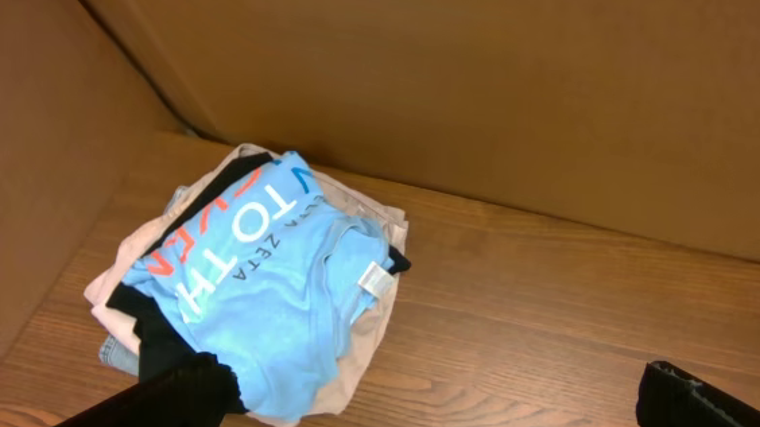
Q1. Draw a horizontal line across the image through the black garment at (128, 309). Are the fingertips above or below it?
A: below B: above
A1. A

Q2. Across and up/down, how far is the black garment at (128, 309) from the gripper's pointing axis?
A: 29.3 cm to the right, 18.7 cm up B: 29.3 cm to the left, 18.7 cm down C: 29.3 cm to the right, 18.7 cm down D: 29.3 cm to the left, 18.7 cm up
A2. B

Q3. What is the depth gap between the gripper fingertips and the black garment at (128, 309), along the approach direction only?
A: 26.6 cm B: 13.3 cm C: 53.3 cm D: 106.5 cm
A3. A

